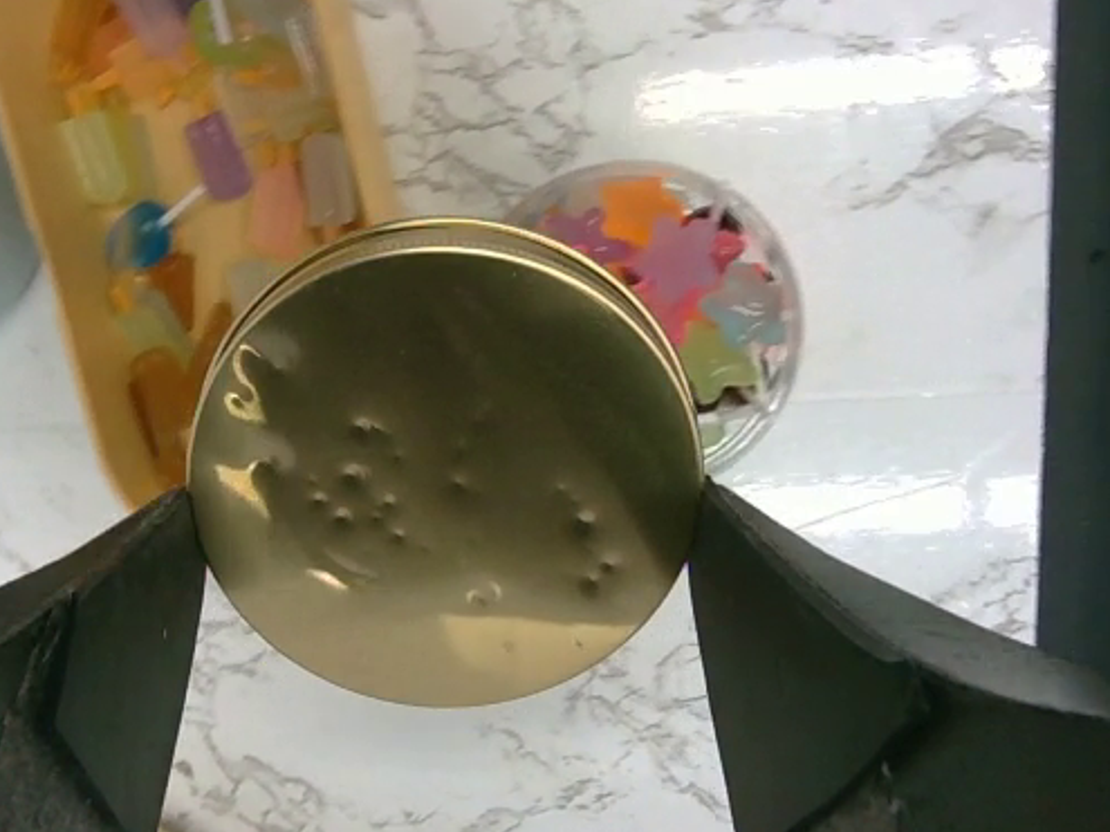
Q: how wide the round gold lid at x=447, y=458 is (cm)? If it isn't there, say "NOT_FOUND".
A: That'd be about 7.8cm.
